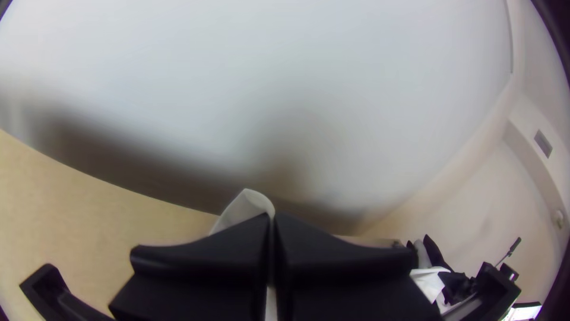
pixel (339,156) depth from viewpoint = 475 mm.
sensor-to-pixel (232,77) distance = 301 mm.
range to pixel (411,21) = 254 mm.
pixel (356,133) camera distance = 434 mm.
